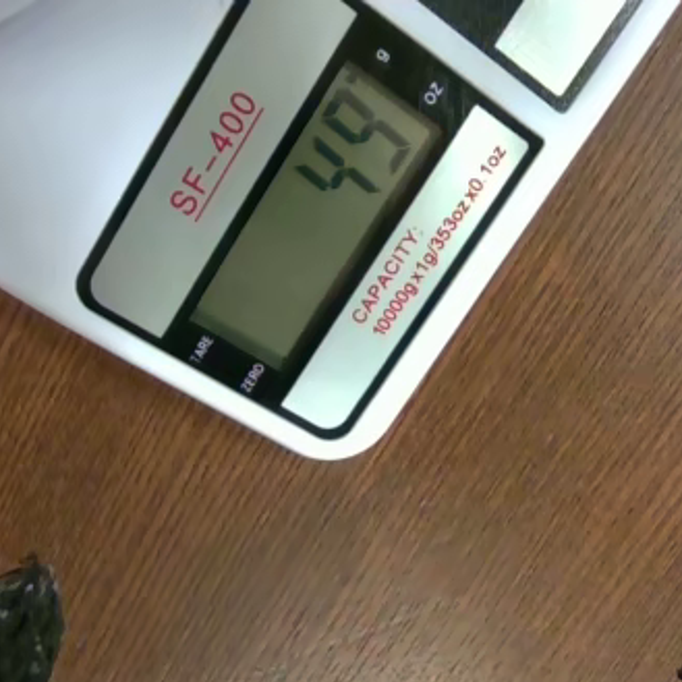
Is the display seen at x=365, y=144's width bigger than 4 cm?

nope

Tell me the distance from the viewpoint to the display seen at x=365, y=144.

11.6 cm.

wondering how long the display seen at x=365, y=144 is

Probably 5.1 cm.

